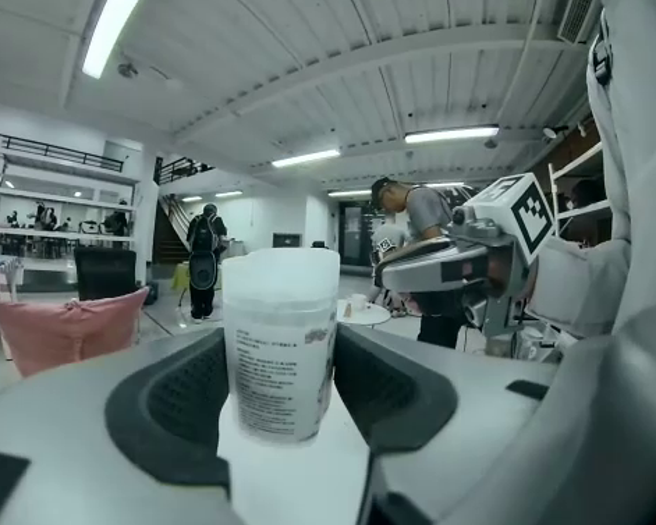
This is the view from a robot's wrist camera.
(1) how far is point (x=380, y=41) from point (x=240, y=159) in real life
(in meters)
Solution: 3.80
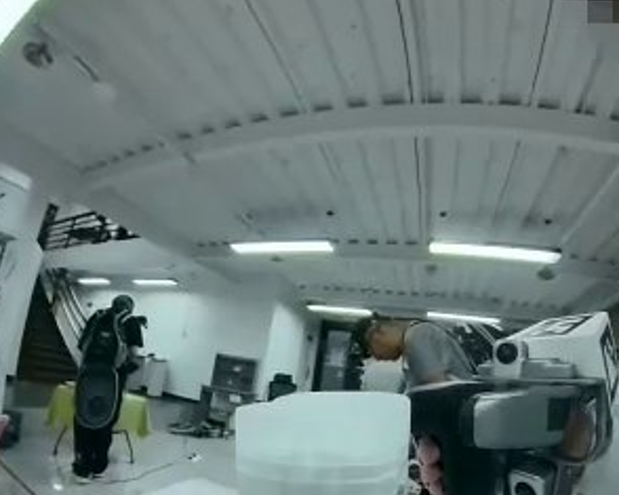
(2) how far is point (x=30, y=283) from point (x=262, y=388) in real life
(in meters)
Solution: 4.11
